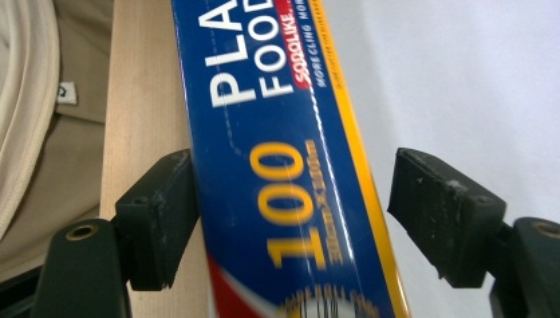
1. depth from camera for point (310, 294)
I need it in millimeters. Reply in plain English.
Relative to the camera, point (310, 294) sits at a depth of 76 mm.
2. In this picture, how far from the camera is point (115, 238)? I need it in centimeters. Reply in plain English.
Measured from the camera, point (115, 238) is 6.3 cm away.
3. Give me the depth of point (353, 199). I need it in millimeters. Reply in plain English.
Relative to the camera, point (353, 199) sits at a depth of 82 mm.
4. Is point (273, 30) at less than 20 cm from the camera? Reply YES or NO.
YES.
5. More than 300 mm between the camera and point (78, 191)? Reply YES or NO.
NO.
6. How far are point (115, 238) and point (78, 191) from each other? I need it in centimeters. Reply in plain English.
In the real scene, point (115, 238) and point (78, 191) are separated by 17.3 cm, point to point.
